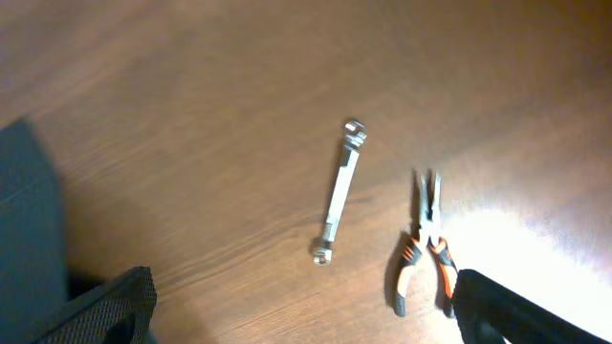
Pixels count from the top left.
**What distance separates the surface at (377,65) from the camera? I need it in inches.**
13.7 inches

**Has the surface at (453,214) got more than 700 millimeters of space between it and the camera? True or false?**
False

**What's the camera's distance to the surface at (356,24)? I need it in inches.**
13.6 inches

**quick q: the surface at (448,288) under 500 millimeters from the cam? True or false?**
True

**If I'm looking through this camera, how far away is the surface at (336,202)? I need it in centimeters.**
36.1 centimeters

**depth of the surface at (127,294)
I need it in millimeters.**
81 millimeters

